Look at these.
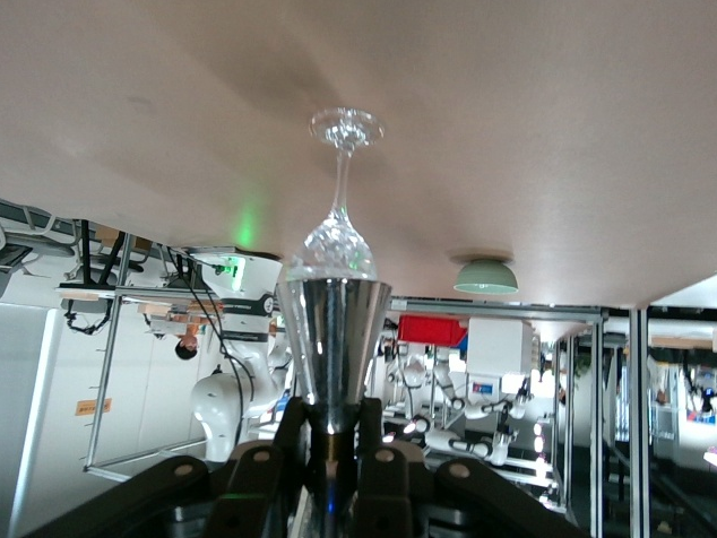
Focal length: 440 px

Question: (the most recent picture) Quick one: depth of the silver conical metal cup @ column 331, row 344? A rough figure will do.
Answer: Approx. 14 centimetres.

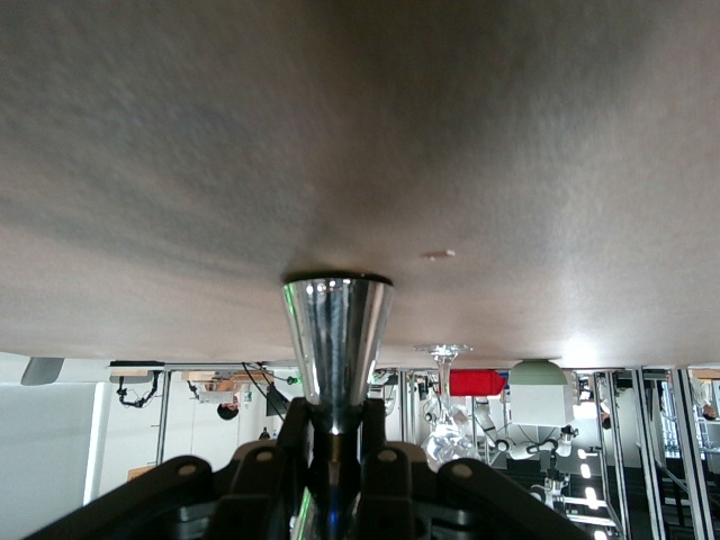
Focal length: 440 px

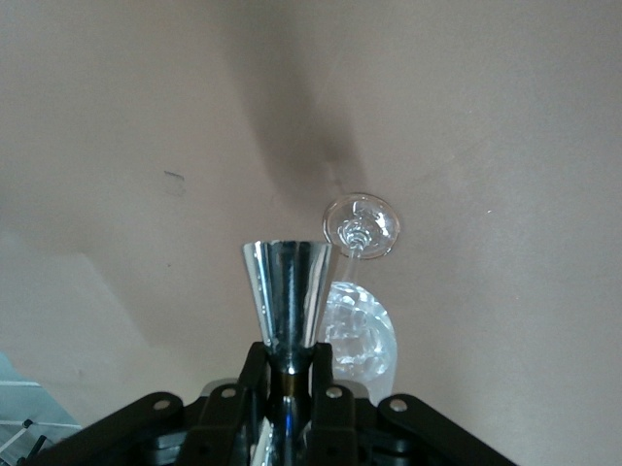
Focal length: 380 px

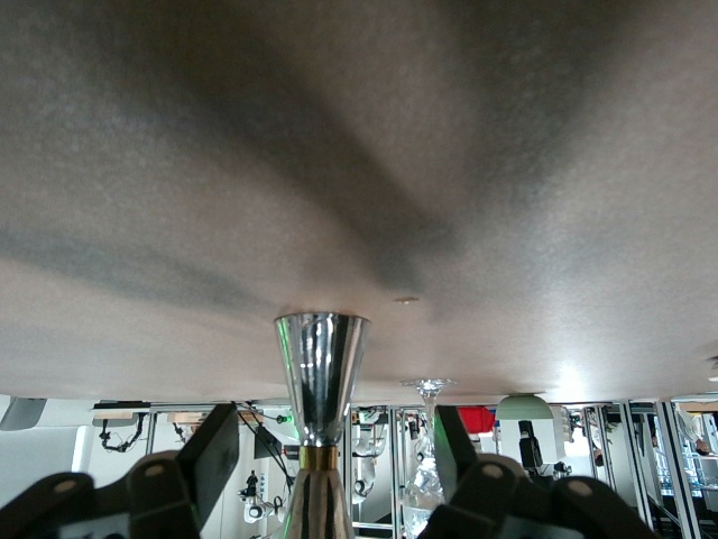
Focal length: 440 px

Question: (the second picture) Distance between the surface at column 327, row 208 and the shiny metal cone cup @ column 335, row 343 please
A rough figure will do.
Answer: Approx. 6 centimetres.

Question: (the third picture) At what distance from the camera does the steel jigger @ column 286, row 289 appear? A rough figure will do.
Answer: Approx. 14 centimetres.

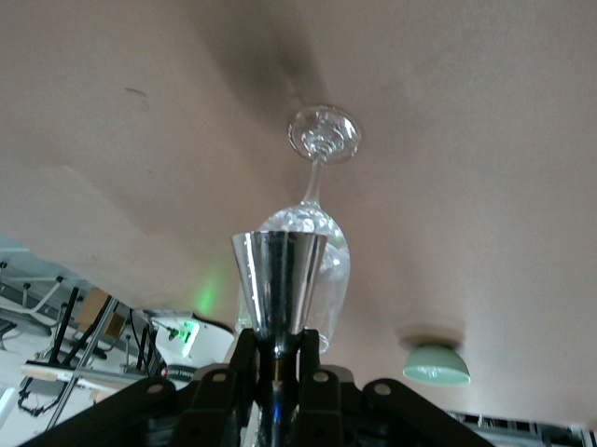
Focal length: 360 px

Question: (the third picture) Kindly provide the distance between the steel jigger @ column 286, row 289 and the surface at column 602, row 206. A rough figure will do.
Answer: Approx. 27 centimetres.

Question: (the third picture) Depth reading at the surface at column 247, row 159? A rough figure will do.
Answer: Approx. 33 centimetres.

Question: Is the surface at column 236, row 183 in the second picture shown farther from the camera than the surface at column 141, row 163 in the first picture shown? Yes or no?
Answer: No.

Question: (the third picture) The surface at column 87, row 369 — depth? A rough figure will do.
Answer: Approx. 61 centimetres.

